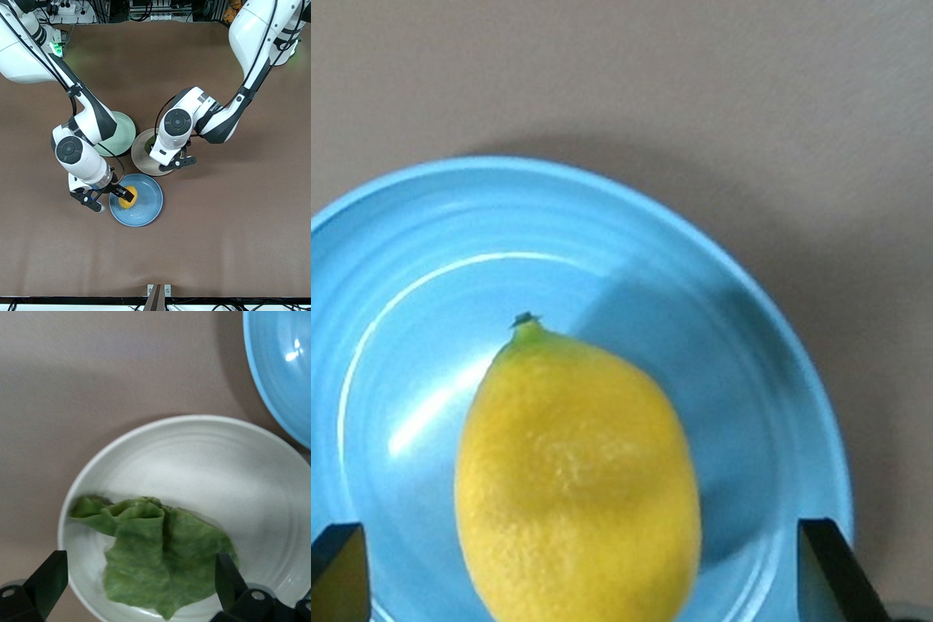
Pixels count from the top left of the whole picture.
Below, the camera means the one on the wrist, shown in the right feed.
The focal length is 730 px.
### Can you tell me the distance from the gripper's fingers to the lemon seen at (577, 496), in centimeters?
about 0.8 centimeters

